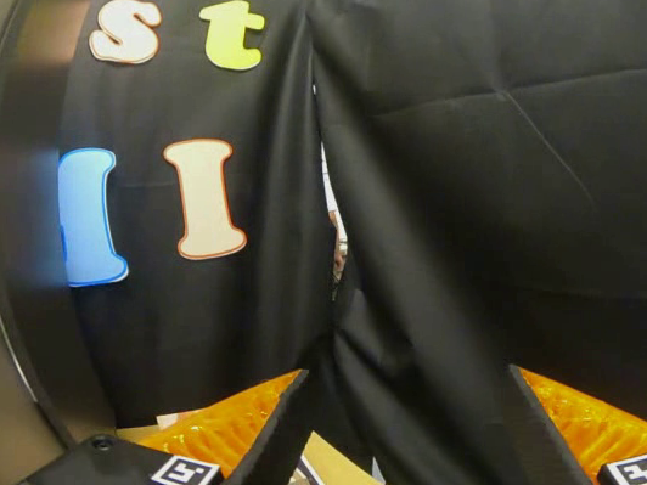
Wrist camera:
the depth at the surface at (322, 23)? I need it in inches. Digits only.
39
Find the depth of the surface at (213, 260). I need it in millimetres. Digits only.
892
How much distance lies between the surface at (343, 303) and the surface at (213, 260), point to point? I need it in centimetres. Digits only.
39
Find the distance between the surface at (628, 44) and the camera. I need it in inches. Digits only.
14
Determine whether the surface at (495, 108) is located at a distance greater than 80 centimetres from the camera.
No
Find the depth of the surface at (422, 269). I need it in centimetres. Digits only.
79
